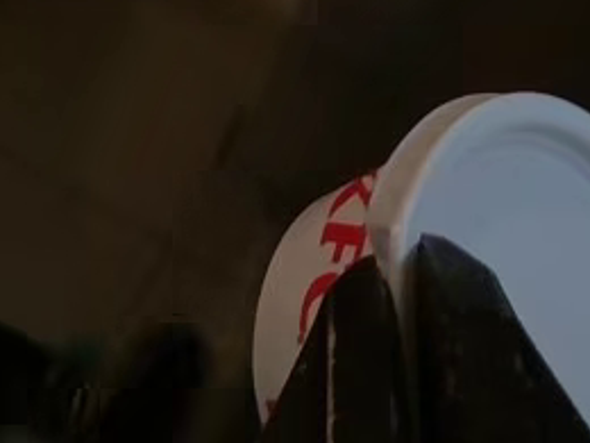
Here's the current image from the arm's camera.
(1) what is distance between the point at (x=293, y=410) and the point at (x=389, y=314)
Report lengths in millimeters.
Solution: 15 millimeters
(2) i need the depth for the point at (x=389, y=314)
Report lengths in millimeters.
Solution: 91 millimeters
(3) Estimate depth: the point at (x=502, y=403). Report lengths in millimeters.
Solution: 80 millimeters
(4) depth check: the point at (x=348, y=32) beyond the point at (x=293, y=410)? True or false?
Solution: true
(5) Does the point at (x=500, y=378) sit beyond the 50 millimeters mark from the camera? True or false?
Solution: true
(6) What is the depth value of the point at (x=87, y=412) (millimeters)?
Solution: 905 millimeters
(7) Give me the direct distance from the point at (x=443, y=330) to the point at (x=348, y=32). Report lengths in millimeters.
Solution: 866 millimeters
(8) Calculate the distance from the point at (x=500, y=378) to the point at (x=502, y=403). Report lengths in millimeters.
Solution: 3 millimeters
